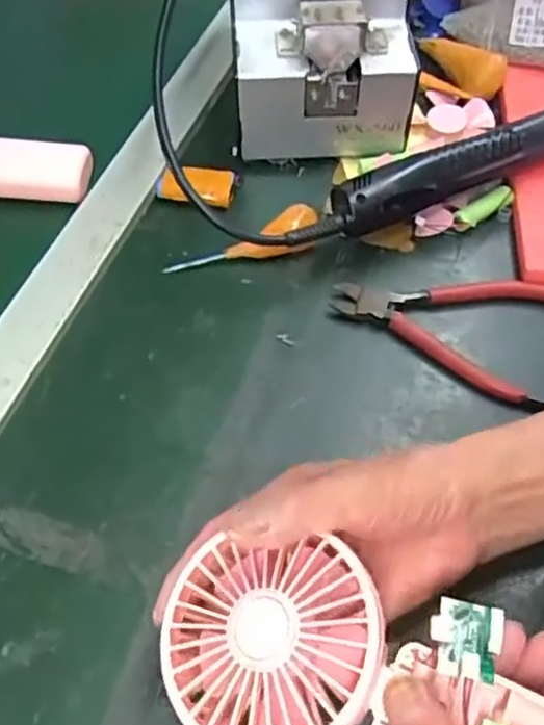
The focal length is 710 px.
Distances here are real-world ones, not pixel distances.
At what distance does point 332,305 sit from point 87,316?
0.156 meters

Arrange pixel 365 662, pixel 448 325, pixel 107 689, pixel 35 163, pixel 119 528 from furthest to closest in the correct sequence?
pixel 35 163, pixel 448 325, pixel 119 528, pixel 107 689, pixel 365 662

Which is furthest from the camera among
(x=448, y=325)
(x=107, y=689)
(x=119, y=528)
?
(x=448, y=325)

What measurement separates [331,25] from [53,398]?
11.57 inches

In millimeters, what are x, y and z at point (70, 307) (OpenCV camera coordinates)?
(-129, -37, 456)

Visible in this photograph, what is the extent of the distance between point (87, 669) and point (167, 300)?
215 mm

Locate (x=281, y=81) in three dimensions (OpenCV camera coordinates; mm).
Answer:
(6, -189, 459)

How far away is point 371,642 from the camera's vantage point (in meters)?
0.278

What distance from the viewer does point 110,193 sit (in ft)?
1.639

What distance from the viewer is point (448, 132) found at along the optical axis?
1.711ft

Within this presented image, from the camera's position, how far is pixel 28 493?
392 millimetres

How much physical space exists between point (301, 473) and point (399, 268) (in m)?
0.202

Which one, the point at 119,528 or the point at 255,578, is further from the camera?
the point at 119,528

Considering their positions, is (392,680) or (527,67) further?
(527,67)

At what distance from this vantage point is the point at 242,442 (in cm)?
40.3

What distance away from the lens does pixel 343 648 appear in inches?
10.94

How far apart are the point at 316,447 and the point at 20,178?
285 mm

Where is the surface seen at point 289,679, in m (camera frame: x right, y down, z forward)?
(0.007, 0.118, 0.278)

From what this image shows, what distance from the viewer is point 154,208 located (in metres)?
0.498

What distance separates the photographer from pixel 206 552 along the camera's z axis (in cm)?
31.4

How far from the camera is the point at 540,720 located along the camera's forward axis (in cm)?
27.1

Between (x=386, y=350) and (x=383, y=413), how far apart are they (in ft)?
0.152

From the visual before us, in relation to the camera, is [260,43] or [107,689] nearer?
[107,689]
